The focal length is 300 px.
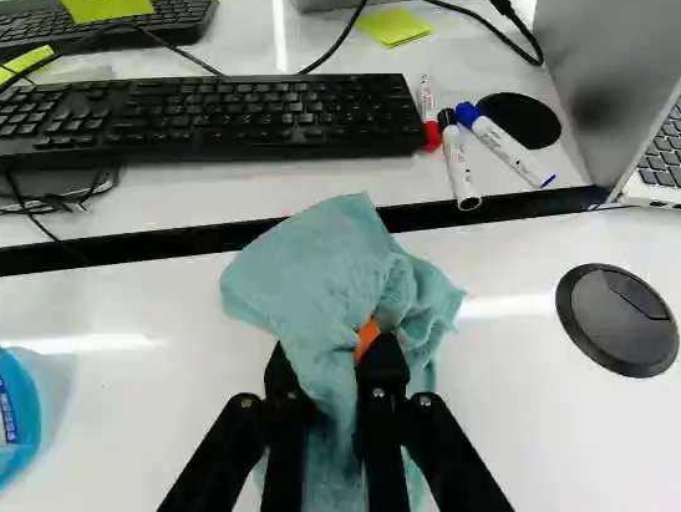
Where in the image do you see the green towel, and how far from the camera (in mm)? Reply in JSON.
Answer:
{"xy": [321, 263], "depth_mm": 120}

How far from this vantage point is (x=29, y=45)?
362 millimetres

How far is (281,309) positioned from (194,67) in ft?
1.282

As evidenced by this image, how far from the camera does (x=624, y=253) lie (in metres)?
0.253

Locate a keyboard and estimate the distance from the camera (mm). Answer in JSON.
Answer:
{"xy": [197, 121], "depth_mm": 275}

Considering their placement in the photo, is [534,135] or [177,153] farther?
[534,135]

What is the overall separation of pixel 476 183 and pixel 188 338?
27.6cm

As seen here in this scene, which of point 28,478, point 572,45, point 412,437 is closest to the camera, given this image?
point 412,437

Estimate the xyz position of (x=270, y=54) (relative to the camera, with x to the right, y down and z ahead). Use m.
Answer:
(-0.088, -0.254, 0.387)

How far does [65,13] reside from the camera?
0.406 m

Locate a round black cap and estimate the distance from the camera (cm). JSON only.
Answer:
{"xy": [616, 320], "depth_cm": 22.0}

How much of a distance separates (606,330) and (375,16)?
0.463 metres

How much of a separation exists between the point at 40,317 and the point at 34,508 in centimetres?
13.0

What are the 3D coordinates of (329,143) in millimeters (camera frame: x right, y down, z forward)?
(-10, -99, 271)

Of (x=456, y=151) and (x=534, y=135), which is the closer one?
(x=456, y=151)

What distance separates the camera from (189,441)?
0.177 m

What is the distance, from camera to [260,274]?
11.9 cm

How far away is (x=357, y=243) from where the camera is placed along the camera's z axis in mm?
131

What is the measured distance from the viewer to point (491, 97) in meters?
0.344

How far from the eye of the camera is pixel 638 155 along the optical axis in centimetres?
22.2
